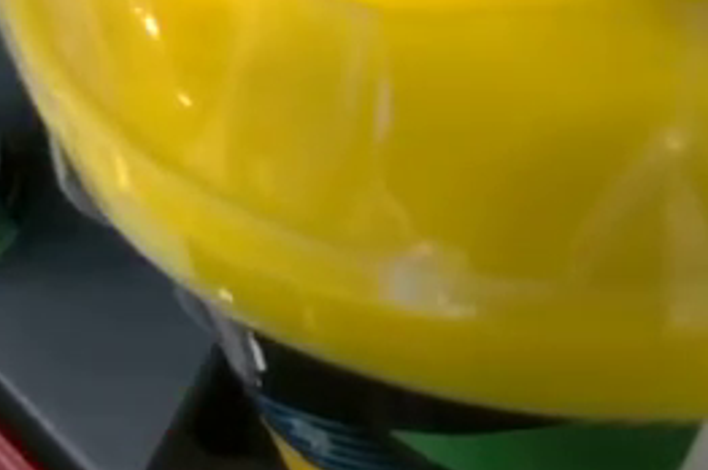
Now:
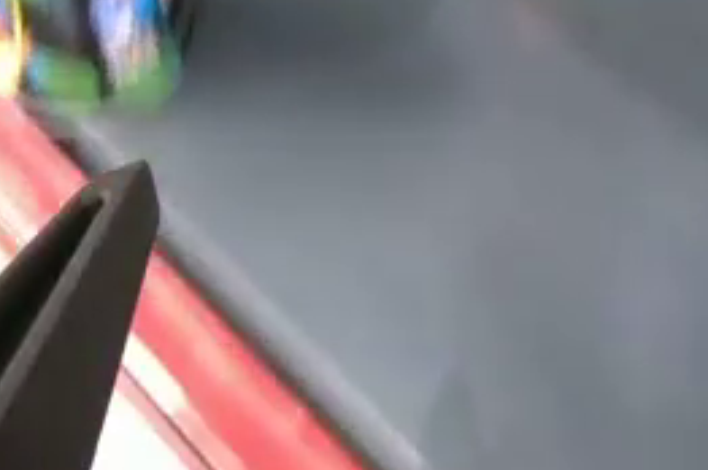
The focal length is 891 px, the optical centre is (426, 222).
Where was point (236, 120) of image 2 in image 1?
[62, 290]
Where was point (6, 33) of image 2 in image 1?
out of view
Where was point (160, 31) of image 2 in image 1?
out of view
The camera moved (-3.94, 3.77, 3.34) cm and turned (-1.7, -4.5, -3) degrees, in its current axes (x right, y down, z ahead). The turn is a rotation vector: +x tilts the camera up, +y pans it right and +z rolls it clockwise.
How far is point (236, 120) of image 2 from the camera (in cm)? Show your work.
Same point in image 1: (62, 290)
Lens distortion: small
With the camera's turn undone = (62, 290) rotated by (1.7, 4.5, 3) degrees = (139, 245)
Parallax in y = 245 - 120 = 125 px
Pixels from centre = 245 - 222 = 23 px
Depth = (focal length × move down - pixels from centre × move ahead) / parallax = (891 × 3.77 - 23 × 3.34) / 125 = (3359.07 - 76.82) / 125 = 3282.25 / 125 = 26.3 cm
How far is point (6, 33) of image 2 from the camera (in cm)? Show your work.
Same point in image 1: out of view, so can't triangulate
Depth ≈ 23.8 cm
